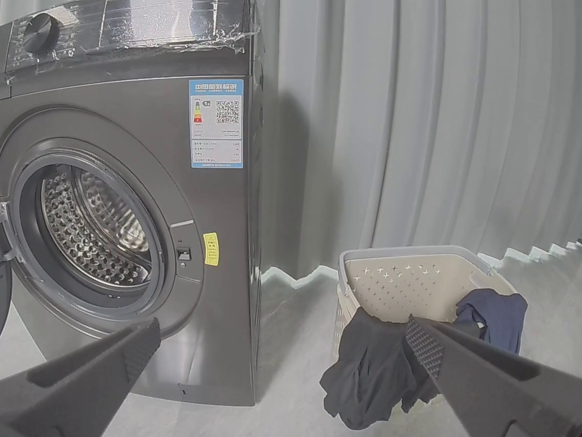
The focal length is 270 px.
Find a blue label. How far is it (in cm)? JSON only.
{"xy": [217, 125], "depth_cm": 31.7}
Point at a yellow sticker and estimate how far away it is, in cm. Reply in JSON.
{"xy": [211, 246], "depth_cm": 37.2}
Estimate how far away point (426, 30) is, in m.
0.753
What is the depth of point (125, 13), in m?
0.266
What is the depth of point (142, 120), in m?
0.313
